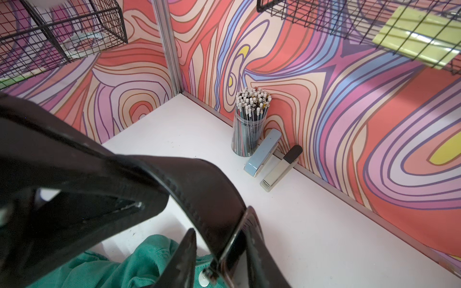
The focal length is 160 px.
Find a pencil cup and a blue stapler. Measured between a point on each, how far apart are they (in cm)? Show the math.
Pencil cup: at (247, 128), depth: about 42.9 cm
Blue stapler: at (268, 146), depth: about 47.2 cm
Gap across the image: about 8.1 cm
Depth gap = 47.2 - 42.9 = 4.3 cm
Distance = sqrt(gap across the image^2 + depth gap^2) = sqrt(8.1^2 + 4.3^2) = 9.2 cm
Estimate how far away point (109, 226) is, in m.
0.087
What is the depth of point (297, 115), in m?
0.443
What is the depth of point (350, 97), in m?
0.342
